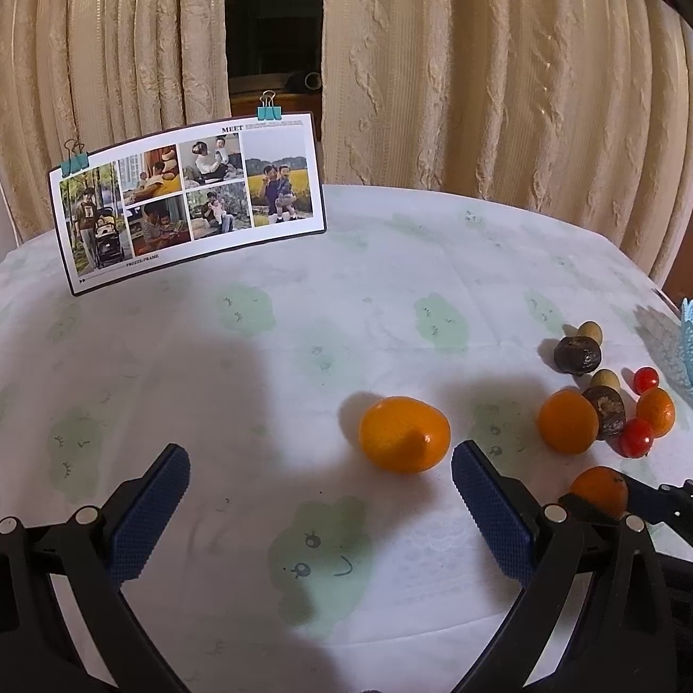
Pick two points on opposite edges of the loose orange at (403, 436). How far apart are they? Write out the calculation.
Real size ~ 3.5 cm
Edge pixels: (392, 472), (416, 400)
Size in the image = sqrt((416 - 392)**2 + (472 - 400)**2) = 76 px
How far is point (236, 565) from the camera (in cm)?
11.9
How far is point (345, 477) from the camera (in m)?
0.153
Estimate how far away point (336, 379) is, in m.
0.200
